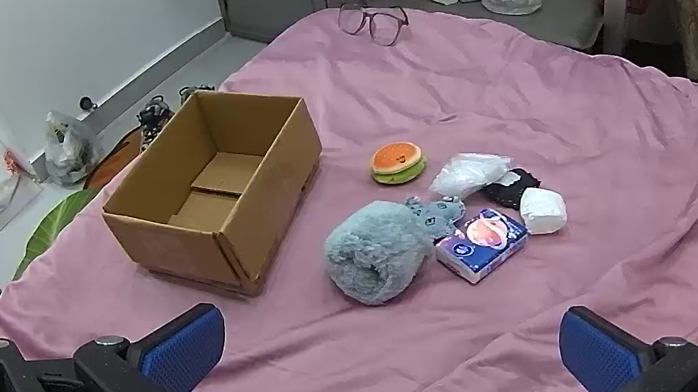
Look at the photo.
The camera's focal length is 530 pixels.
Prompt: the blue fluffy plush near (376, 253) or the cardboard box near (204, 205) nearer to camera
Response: The blue fluffy plush

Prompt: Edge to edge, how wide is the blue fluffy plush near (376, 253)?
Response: ~7.2 cm

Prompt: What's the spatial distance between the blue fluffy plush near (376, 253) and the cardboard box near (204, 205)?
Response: ~26.4 cm

